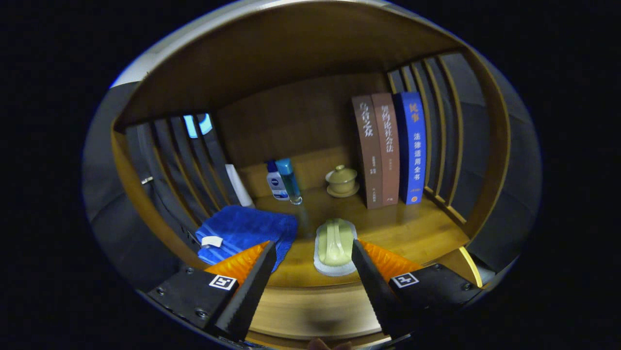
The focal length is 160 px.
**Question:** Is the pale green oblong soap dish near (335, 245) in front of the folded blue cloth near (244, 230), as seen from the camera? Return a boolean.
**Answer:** true

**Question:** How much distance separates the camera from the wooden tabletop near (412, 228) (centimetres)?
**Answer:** 24.8 centimetres

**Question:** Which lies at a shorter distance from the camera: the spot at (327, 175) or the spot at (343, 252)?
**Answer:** the spot at (343, 252)

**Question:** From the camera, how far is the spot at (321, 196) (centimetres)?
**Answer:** 44.1 centimetres

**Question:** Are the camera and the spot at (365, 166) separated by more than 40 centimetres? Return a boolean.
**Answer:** false

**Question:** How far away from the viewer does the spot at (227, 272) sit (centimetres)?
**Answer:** 7.7 centimetres

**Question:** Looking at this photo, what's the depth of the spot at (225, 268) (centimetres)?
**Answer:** 8.2 centimetres

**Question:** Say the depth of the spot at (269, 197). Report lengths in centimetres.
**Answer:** 50.4 centimetres

